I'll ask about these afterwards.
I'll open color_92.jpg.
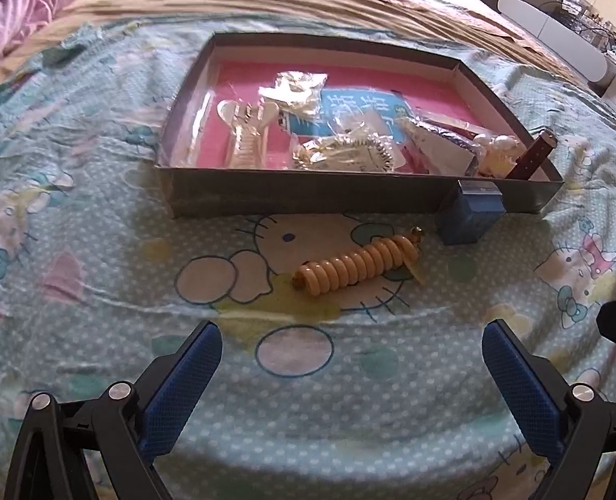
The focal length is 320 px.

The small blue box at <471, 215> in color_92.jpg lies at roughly 17.3 cm from the camera.
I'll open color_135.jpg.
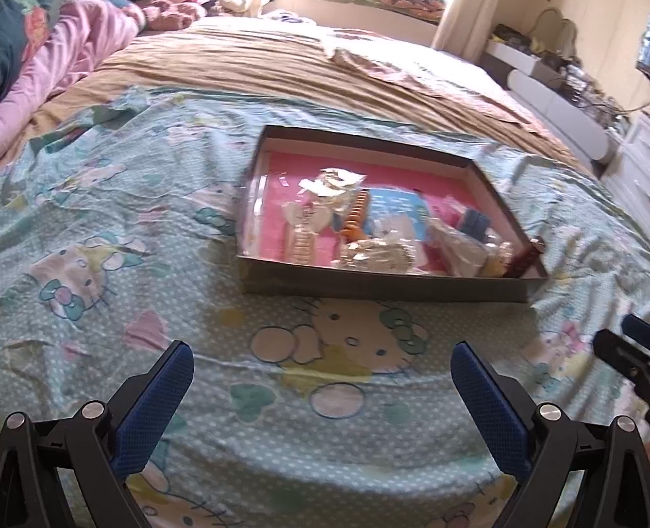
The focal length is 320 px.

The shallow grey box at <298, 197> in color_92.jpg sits 18.5 cm from the camera.
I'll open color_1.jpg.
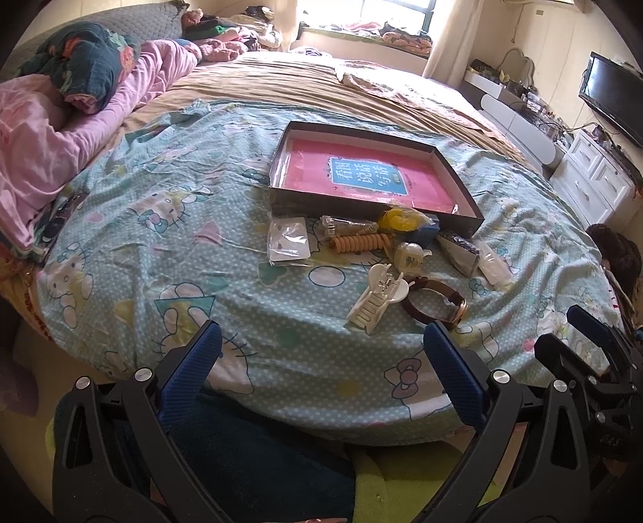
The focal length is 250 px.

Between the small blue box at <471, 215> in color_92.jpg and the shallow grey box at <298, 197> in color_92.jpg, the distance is 10.3 cm.
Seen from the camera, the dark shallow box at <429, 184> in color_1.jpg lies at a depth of 39.9 cm.
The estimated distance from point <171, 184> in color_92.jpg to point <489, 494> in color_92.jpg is 24.0 cm.
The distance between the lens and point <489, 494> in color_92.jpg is 11.1 cm.
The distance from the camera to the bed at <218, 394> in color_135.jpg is 18.0 cm.
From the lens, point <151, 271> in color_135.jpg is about 23.1 cm away.
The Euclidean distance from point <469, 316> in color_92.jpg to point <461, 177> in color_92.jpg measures 8.6 cm.
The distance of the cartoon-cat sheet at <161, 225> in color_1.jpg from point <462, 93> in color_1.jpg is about 307.1 cm.
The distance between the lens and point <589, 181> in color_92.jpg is 27.5 cm.
